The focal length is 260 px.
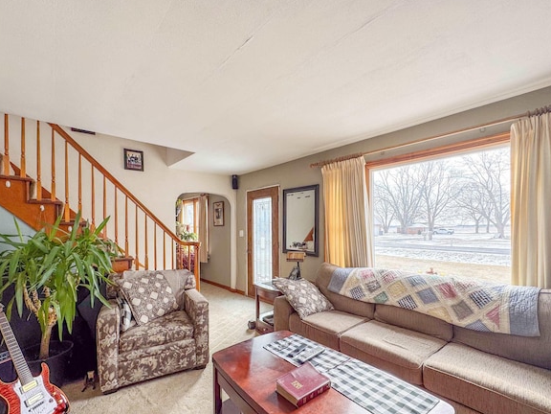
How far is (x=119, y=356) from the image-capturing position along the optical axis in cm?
204

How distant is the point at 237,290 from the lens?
16.8ft

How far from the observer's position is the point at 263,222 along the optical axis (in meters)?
4.62

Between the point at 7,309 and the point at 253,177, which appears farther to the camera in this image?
the point at 253,177

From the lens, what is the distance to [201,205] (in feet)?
20.5

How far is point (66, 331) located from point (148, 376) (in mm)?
917

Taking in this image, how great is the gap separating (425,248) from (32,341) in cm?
371

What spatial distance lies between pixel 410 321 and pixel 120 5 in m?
2.83

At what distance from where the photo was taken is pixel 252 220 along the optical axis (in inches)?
191

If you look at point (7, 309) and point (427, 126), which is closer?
point (7, 309)

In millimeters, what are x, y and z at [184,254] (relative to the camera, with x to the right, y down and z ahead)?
(-2219, 1160, 6321)

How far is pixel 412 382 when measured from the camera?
1.72m

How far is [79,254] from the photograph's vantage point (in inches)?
80.7

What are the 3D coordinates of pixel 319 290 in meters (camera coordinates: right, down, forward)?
(0.49, 0.94, 2.91)

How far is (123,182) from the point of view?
13.0 ft

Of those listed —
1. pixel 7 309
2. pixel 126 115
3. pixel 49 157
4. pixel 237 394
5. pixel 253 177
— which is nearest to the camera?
pixel 237 394

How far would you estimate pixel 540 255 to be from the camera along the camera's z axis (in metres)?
1.90

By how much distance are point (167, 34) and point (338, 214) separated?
8.13 ft

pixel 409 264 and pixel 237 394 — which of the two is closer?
pixel 237 394

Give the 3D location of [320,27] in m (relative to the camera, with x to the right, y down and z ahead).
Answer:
(0.23, -0.90, 1.35)

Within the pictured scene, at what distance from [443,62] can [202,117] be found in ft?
6.22

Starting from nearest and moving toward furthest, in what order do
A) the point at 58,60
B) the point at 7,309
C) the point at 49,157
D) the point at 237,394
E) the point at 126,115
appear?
1. the point at 237,394
2. the point at 58,60
3. the point at 7,309
4. the point at 126,115
5. the point at 49,157

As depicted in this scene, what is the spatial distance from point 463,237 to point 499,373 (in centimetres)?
119
